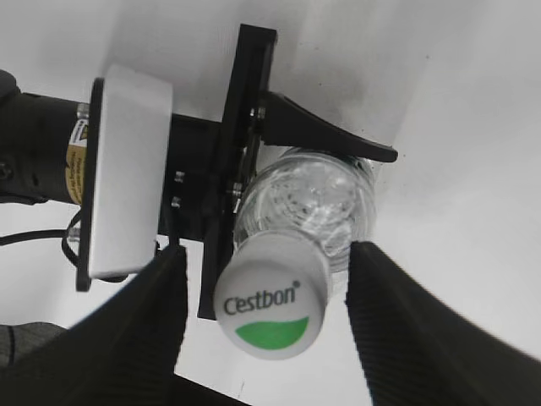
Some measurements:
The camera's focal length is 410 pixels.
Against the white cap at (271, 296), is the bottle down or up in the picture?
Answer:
up
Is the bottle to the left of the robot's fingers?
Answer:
no
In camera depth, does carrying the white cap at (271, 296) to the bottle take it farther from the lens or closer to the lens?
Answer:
farther
